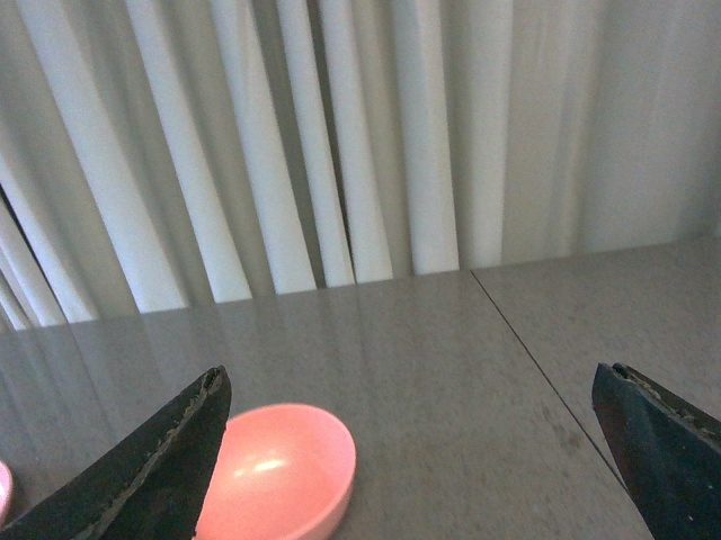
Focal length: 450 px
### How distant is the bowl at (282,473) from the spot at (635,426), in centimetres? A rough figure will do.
about 35 cm

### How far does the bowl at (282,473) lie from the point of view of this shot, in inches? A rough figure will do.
about 15 in

